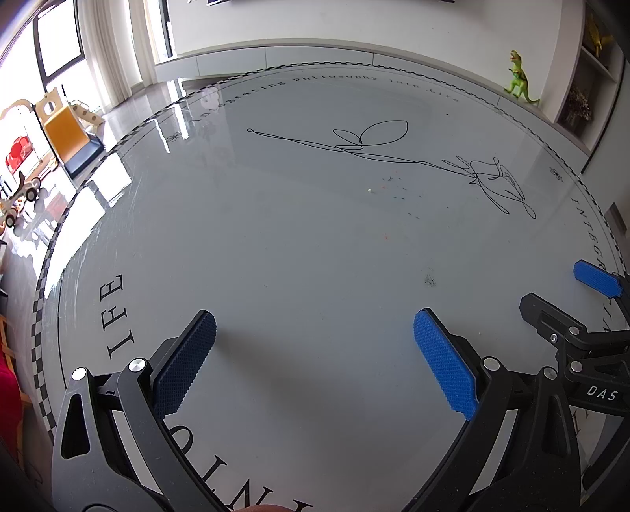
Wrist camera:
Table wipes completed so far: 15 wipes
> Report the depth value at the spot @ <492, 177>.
approximately 19.0 cm
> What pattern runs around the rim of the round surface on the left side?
a black-and-white checkered pattern
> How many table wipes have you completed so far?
15 wipes
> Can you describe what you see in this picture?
My gripper with blue pads is over a shiny grey round table with lettering and a thin, dark, looping shape on it, with a green toy dinosaur on a ledge behind and a bright window to the left.
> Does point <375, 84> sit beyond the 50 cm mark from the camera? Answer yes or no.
no
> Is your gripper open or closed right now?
open
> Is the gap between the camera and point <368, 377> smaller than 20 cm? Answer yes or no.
yes
